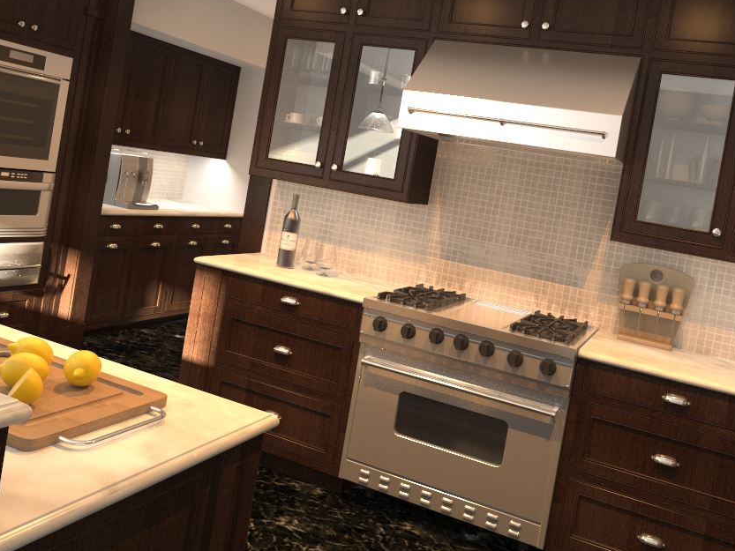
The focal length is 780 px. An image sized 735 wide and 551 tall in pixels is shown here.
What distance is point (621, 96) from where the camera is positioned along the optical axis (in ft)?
10.1

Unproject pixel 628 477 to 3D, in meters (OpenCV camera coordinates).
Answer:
(0.99, 0.76, 3.10)

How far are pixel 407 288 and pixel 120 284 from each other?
8.41ft

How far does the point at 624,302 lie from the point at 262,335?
5.42ft

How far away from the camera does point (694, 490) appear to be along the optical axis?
119 inches

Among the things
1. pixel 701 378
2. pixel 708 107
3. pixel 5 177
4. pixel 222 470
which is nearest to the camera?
pixel 222 470

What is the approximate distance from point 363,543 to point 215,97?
4282mm

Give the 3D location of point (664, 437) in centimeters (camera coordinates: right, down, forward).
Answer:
(111, 60, 304)

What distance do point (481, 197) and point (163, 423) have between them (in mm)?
2574

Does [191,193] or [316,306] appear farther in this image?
[191,193]

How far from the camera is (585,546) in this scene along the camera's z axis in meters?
3.18

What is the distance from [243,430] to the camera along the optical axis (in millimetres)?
1631

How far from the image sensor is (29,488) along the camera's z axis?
1.22 metres

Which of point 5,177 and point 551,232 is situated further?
point 5,177

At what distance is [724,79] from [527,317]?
129 cm

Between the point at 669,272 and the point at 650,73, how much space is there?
2.90 ft

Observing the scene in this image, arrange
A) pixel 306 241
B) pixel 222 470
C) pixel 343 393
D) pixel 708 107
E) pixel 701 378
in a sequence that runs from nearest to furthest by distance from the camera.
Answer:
pixel 222 470, pixel 701 378, pixel 708 107, pixel 343 393, pixel 306 241

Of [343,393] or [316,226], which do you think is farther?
[316,226]

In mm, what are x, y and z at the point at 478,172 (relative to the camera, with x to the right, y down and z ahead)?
(554, -514, 3861)

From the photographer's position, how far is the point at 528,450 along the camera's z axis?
10.6 feet

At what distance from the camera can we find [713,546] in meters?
3.01

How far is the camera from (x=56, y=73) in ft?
14.7

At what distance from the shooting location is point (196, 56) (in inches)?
239
